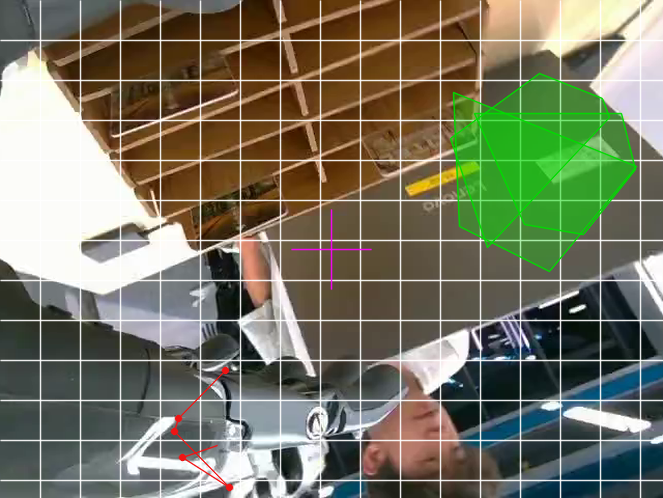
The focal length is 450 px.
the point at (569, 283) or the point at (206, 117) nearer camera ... the point at (206, 117)
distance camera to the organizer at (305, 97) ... 9.1 inches
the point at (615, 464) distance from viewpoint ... 139.2 inches
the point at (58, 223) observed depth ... 17.4 inches
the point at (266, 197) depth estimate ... 9.9 inches
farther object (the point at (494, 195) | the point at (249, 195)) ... the point at (494, 195)
